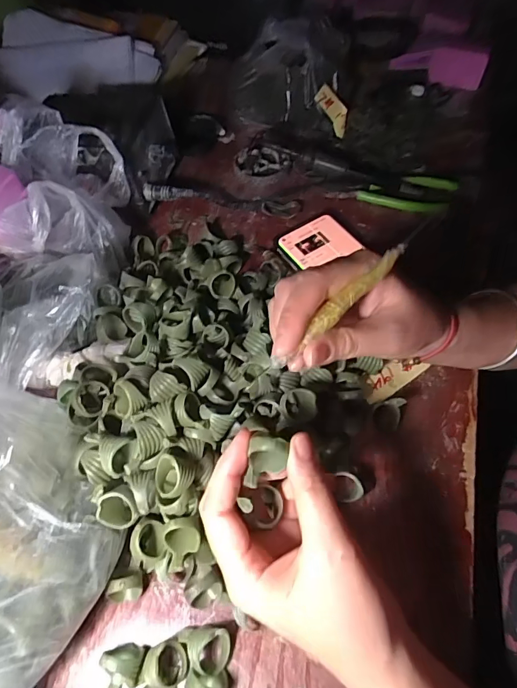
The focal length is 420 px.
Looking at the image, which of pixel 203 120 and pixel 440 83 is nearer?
pixel 203 120

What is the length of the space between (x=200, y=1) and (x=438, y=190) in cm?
49.7

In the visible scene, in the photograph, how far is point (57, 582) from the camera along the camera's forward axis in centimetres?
24.1

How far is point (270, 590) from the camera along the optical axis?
0.680 feet

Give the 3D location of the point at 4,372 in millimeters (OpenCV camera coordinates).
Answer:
(-197, 22, 324)

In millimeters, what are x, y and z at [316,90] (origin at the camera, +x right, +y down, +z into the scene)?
(75, -329, 541)

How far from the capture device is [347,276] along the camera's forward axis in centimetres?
24.5

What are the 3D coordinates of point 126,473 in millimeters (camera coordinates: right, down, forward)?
(-87, 85, 275)

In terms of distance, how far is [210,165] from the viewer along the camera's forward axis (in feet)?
1.784

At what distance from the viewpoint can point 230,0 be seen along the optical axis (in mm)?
641

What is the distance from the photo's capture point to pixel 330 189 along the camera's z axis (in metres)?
0.507

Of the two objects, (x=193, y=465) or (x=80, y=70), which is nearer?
(x=193, y=465)

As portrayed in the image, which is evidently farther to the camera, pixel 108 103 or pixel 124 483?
pixel 108 103

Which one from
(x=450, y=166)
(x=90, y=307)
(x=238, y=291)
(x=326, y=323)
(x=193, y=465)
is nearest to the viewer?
(x=326, y=323)

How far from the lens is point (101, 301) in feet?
1.267

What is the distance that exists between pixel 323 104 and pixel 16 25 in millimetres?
440

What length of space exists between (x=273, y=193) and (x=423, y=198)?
17.6 centimetres

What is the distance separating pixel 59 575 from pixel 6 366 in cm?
16.4

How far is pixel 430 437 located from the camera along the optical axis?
0.343 m

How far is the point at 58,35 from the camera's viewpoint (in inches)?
23.01

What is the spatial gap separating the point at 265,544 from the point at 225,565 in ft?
0.107

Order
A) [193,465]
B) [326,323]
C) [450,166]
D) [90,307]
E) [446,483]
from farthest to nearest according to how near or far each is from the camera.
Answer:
[450,166] > [90,307] > [446,483] > [193,465] > [326,323]

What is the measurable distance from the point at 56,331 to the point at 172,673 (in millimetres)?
255
